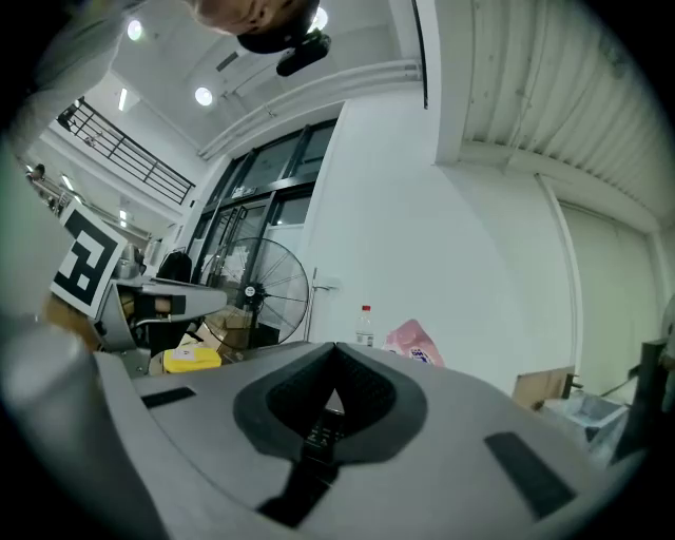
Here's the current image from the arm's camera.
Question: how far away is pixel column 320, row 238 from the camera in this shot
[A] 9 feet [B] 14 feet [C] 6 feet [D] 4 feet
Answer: D

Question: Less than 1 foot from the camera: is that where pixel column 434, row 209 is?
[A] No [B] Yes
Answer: A

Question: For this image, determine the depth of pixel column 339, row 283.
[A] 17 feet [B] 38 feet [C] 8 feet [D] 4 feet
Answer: D

